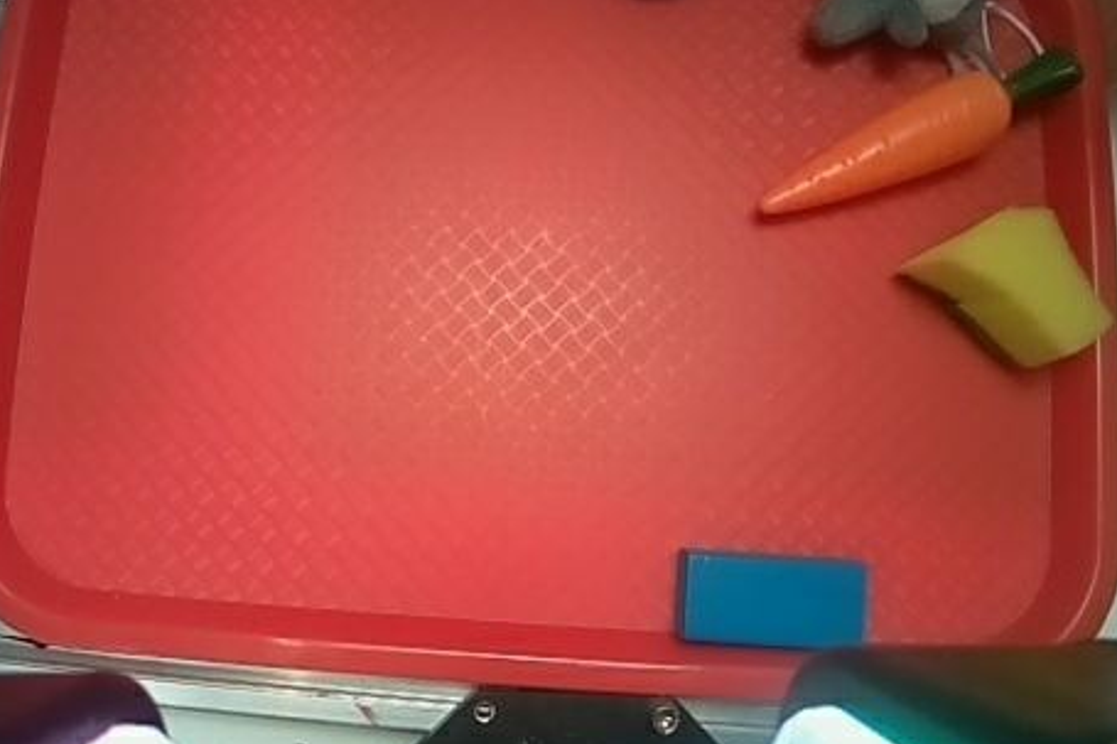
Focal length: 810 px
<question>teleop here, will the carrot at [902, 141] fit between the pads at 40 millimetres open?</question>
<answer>Yep</answer>
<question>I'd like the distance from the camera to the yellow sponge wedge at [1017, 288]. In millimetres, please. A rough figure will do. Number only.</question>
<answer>249</answer>
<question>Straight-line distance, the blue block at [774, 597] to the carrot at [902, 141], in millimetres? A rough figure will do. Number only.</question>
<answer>160</answer>
